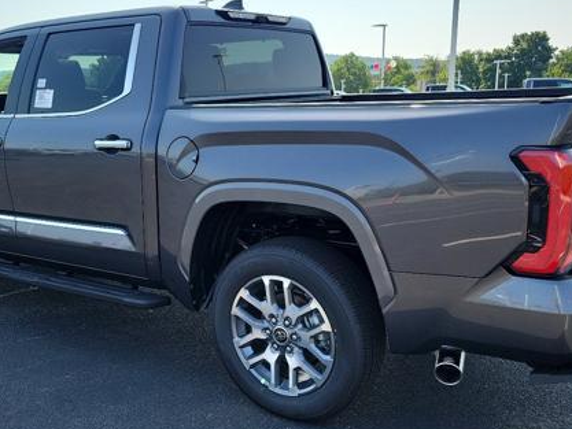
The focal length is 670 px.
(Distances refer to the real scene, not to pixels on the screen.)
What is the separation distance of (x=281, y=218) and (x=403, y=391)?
1076mm

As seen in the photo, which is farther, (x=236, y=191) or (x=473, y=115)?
(x=236, y=191)

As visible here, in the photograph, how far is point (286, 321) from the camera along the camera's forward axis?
3.06 m

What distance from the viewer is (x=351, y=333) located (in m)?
2.85

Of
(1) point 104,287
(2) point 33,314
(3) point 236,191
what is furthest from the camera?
(2) point 33,314

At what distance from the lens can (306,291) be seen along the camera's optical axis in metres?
2.96

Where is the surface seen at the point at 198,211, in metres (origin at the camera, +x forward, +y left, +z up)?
(3.17, 0.42, 0.01)

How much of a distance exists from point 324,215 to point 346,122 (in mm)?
457

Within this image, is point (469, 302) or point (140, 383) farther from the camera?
point (140, 383)

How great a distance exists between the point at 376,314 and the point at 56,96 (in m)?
2.27

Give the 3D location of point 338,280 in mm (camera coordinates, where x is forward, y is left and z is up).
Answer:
(2872, -220, -281)

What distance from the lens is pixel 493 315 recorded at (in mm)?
2510

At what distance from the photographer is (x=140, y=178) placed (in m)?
3.36

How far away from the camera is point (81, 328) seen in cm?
428

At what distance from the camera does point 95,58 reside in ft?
12.4

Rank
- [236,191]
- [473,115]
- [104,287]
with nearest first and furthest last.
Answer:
[473,115] → [236,191] → [104,287]

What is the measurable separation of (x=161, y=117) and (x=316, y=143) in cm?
95

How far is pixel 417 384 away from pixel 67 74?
2641mm

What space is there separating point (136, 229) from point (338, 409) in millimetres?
1366

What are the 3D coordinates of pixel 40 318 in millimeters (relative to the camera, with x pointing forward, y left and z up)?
(4447, 1672, -711)

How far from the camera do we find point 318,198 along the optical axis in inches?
110

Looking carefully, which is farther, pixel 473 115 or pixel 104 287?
pixel 104 287

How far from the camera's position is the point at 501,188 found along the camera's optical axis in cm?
241
